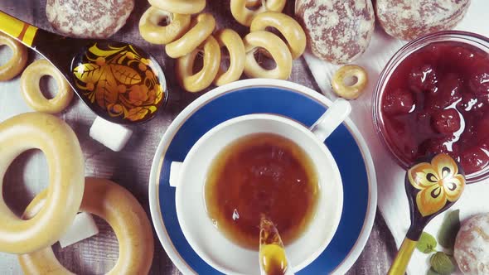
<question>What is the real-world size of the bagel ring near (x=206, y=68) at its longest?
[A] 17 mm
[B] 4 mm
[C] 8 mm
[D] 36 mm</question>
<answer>D</answer>
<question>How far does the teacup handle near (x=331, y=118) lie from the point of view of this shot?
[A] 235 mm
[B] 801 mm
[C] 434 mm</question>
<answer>C</answer>
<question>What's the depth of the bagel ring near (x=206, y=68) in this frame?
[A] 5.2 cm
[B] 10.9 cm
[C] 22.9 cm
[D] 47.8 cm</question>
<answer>D</answer>
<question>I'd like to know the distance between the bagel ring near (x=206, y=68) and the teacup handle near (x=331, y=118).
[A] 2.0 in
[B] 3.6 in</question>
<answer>B</answer>
